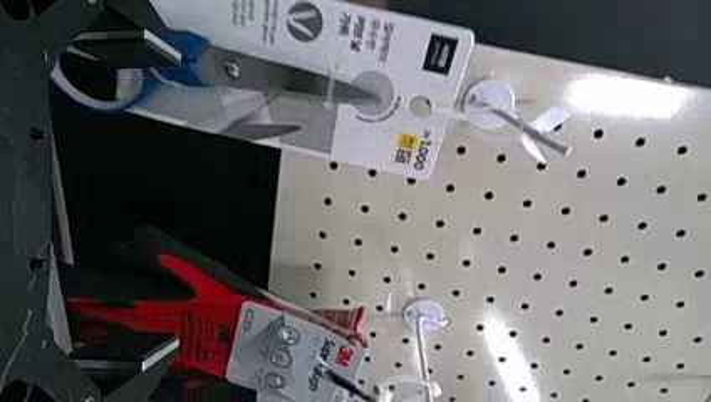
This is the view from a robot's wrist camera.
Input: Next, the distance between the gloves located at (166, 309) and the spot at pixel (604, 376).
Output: approximately 14.6 inches
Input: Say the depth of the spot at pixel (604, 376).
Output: approximately 12.8 inches
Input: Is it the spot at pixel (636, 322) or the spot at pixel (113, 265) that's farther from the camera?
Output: the spot at pixel (636, 322)
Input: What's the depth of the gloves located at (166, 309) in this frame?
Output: approximately 9.7 inches
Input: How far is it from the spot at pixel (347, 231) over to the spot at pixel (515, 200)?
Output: approximately 5.1 inches
